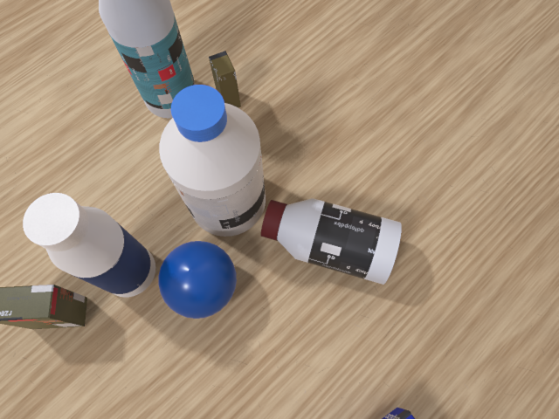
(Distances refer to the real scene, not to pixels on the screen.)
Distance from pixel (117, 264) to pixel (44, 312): 2.4 inches
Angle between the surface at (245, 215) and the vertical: 0 degrees
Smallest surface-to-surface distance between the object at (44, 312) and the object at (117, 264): 0.6 inches
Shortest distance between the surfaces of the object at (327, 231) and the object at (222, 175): 0.3 inches
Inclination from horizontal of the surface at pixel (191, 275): 7 degrees
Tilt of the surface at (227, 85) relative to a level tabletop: 90 degrees
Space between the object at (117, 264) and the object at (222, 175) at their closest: 1.7 inches
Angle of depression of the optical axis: 70 degrees
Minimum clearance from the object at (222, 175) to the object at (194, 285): 0.6 inches
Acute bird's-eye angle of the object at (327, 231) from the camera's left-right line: 17 degrees
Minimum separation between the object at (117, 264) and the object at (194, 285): 0.5 inches
